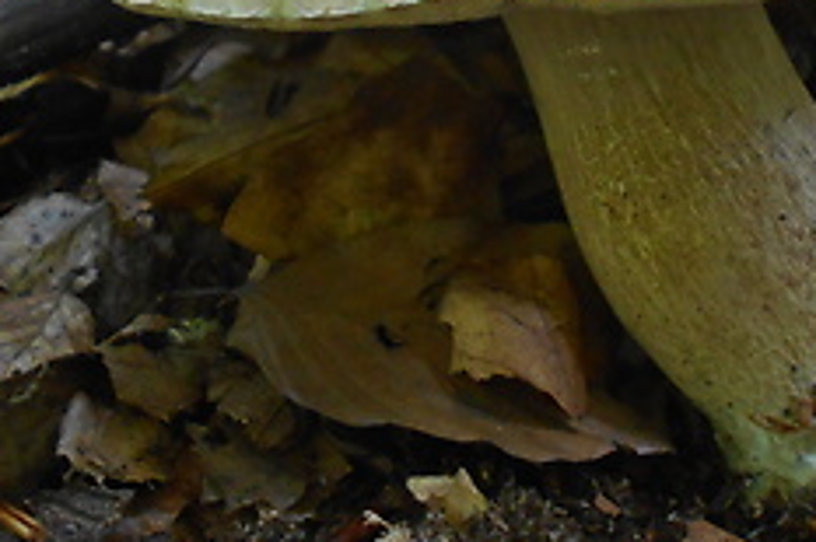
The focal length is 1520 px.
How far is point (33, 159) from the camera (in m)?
0.29
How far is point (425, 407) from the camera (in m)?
0.23
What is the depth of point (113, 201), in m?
0.27
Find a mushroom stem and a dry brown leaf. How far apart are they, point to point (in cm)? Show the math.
Mushroom stem: at (740, 239), depth ≈ 21.9 cm
Dry brown leaf: at (404, 347), depth ≈ 23.4 cm
Difference in the image plane ≈ 5.2 cm
Depth difference = 23.4 - 21.9 = 1.5 cm
Total distance = sqrt(difference in the image plane^2 + depth difference^2) = sqrt(5.2^2 + 1.5^2) = 5.4 cm
